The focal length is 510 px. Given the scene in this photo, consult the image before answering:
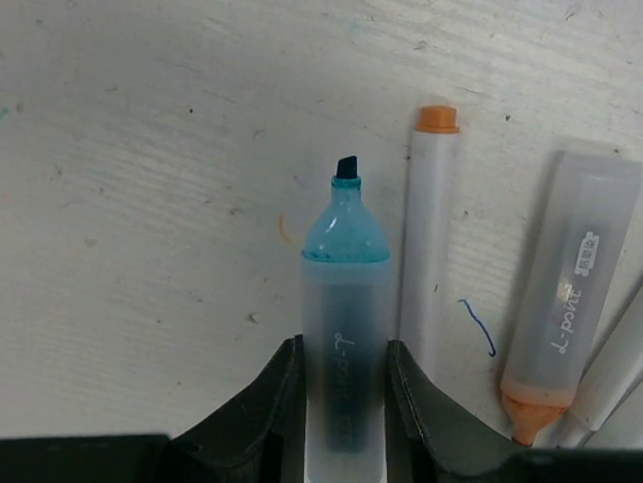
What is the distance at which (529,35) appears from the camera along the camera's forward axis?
14.0 cm

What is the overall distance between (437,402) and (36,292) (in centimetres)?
14.1

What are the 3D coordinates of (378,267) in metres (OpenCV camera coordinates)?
(0.014, 0.007, 0.128)

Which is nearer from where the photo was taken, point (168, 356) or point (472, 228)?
point (472, 228)

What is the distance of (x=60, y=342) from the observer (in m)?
0.179

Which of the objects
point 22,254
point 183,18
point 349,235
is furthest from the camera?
point 22,254

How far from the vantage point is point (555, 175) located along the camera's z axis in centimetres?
14.4

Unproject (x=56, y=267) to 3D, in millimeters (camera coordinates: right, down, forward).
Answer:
(-87, 9, 172)

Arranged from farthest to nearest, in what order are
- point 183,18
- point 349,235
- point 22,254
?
1. point 22,254
2. point 183,18
3. point 349,235

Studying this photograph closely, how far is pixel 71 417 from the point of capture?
187 millimetres

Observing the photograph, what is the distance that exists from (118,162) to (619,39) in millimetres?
150

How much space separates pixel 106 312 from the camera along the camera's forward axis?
0.572ft

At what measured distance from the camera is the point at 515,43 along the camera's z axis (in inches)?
5.55

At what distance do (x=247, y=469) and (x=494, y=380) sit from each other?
12.4 centimetres

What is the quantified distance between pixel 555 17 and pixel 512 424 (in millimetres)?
129

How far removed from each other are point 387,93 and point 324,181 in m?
0.032

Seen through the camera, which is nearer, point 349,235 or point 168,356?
point 349,235

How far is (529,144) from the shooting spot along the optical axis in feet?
0.484

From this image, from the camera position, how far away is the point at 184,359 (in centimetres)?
17.7

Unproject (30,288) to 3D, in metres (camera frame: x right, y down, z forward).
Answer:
(-0.097, 0.016, 0.174)

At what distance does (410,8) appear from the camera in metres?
0.141

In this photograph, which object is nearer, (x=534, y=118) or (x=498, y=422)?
(x=534, y=118)

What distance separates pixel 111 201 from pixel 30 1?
0.193ft
